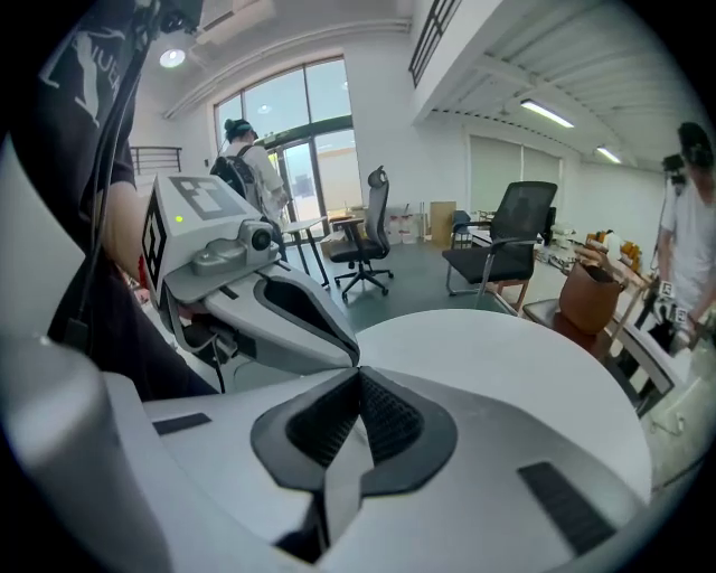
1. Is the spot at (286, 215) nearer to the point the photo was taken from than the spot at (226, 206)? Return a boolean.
False
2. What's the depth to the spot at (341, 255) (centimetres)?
Measured from the camera, the spot at (341, 255) is 149 cm away.
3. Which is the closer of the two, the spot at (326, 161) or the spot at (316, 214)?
Of the spot at (326, 161) and the spot at (316, 214), the camera is closer to the spot at (326, 161).
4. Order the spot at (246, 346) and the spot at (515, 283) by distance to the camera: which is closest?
Between the spot at (246, 346) and the spot at (515, 283), the one closer to the camera is the spot at (246, 346).
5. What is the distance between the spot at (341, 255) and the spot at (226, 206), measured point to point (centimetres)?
The distance from the spot at (341, 255) to the spot at (226, 206) is 139 cm.
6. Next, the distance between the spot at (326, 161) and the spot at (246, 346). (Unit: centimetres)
Between the spot at (326, 161) and the spot at (246, 346), the distance is 423 cm.
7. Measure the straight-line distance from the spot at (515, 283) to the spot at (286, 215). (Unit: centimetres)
The estimated distance from the spot at (286, 215) to the spot at (515, 283) is 446 cm.
